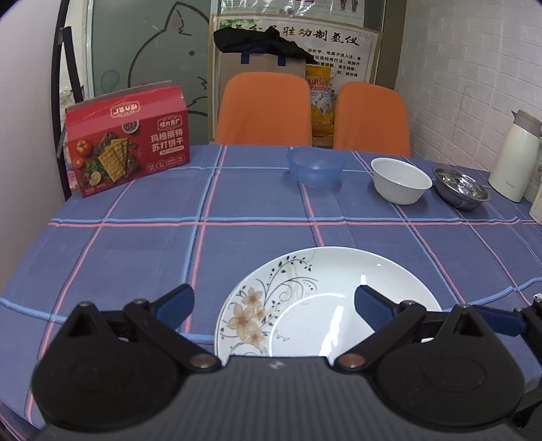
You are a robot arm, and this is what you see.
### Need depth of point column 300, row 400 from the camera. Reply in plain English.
Relative to the camera, point column 300, row 400 sits at a depth of 47 mm.

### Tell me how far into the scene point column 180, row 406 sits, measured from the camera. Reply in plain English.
Relative to the camera, point column 180, row 406 sits at a depth of 42 mm.

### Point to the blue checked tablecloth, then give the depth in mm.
column 237, row 237, 307 mm

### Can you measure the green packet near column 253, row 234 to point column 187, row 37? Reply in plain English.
I don't see a green packet.

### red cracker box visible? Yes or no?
Yes

